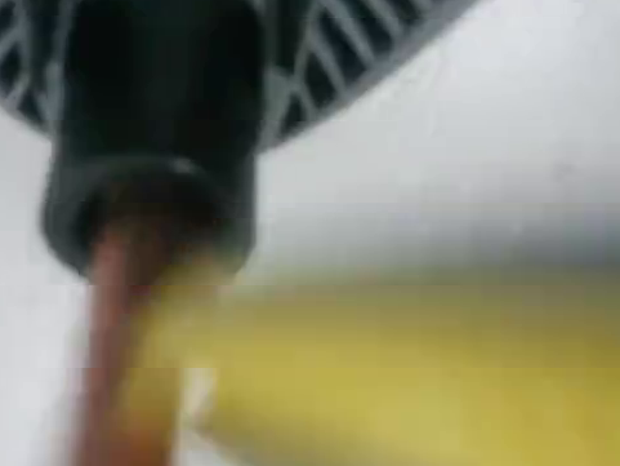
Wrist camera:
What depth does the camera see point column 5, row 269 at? approx. 26.1 cm
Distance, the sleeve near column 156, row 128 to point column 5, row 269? approx. 23.9 cm
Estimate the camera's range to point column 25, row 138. approx. 30.4 cm
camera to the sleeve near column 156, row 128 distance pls approx. 5.8 cm
